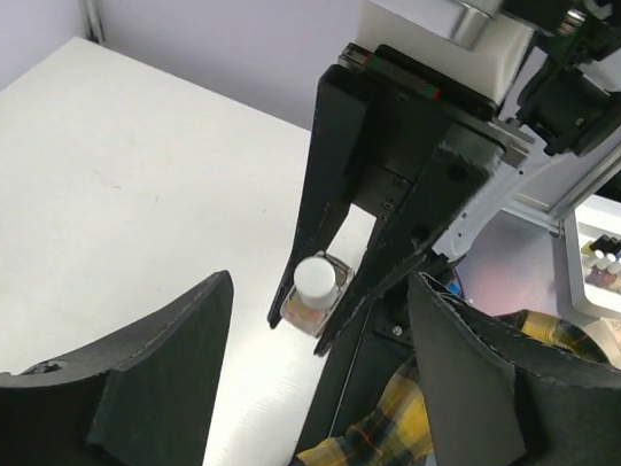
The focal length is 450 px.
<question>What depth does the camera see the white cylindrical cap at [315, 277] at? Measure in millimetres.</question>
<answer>185</answer>
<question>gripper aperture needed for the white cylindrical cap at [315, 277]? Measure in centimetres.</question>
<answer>1.7</answer>
